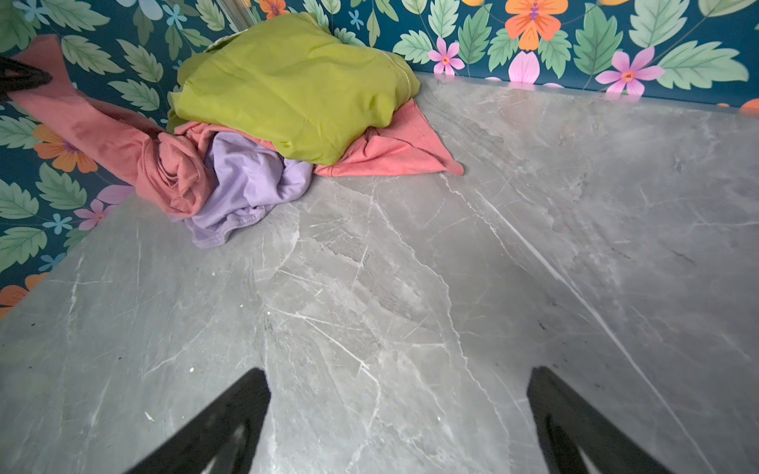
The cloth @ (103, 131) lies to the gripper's left.
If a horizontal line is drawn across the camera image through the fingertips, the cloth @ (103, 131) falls above it.
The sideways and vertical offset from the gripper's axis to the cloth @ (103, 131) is 31.2 centimetres to the left and 4.6 centimetres up.
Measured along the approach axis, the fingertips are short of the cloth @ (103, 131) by 24.1 centimetres.
